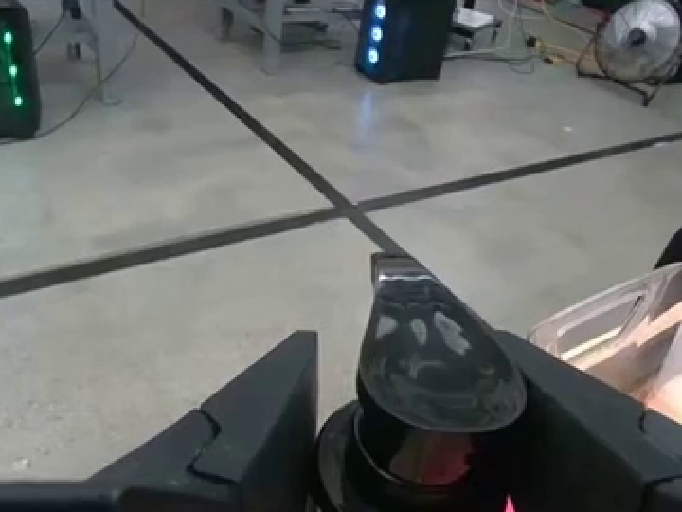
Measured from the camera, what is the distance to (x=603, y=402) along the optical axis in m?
0.076

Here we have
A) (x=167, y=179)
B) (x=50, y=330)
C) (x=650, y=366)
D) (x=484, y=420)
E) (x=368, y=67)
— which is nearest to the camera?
(x=484, y=420)

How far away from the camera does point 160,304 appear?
65.71 inches

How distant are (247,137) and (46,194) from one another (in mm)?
839

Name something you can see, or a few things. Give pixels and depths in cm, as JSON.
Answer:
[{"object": "black-capped bottle", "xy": [438, 385], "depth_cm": 8.0}]

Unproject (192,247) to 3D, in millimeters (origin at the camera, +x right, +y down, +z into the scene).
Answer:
(-456, -26, 1894)

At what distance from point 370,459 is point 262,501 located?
21mm

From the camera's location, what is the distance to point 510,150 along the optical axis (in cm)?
281.5

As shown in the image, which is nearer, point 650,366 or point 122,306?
point 650,366

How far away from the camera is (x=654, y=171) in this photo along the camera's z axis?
284.5 cm

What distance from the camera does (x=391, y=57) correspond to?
3.262 metres

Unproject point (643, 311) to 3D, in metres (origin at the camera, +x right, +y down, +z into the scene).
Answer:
(0.172, 0.032, 0.345)

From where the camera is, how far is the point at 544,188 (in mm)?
2551

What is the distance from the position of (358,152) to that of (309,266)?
846 mm

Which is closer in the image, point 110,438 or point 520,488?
point 520,488

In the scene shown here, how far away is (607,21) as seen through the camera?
3.749 meters

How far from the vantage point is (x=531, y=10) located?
4.942 meters

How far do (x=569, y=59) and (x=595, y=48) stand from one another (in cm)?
24.7
